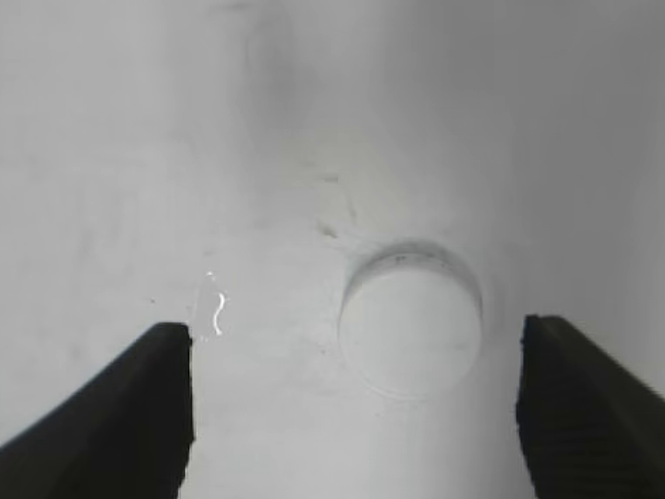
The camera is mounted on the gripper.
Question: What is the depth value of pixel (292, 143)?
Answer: I'd estimate 18.7 cm.

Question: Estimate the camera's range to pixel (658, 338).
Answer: It's about 18.4 cm away.

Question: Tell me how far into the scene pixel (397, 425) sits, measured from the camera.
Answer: 20.5 cm from the camera.

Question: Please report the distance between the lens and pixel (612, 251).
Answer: That's 18.0 cm.

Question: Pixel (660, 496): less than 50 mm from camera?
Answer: no

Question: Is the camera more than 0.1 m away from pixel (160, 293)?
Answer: yes

